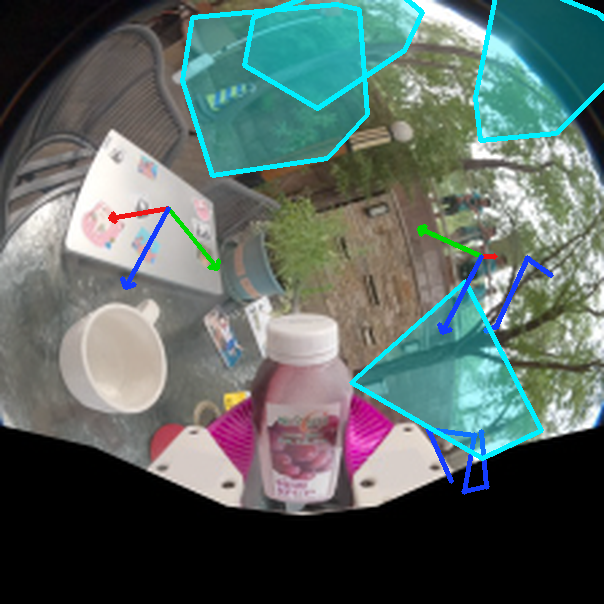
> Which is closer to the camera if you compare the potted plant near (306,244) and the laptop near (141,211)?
the laptop
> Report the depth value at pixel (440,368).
about 3695 millimeters
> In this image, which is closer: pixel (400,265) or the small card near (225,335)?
the small card near (225,335)
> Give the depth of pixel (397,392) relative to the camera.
about 3993 millimeters
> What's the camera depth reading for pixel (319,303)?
about 3610 millimeters
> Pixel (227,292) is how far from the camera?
about 491 millimeters
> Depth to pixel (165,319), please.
about 306 millimeters
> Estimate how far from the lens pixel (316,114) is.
about 1776 millimeters
